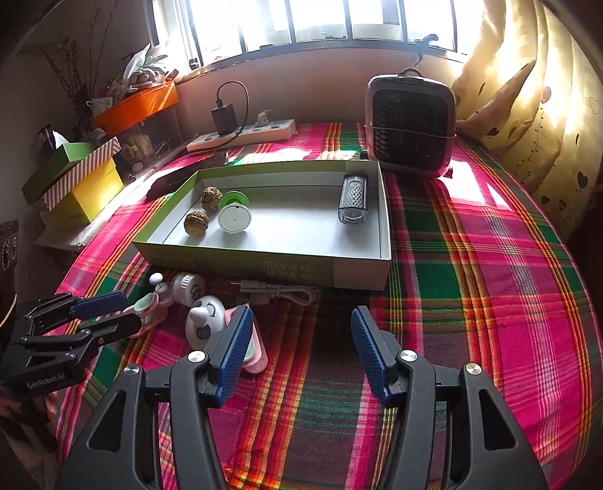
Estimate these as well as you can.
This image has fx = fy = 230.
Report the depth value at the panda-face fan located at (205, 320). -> Roughly 14.3 centimeters from the viewpoint.
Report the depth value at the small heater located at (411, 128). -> Roughly 22.3 centimeters from the viewpoint.
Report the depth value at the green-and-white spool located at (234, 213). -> Roughly 21.6 centimeters from the viewpoint.
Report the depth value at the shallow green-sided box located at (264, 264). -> Roughly 16.6 centimeters from the viewpoint.
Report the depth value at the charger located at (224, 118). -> Roughly 43.0 centimeters from the viewpoint.
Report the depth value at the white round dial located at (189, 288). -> Roughly 16.2 centimeters from the viewpoint.
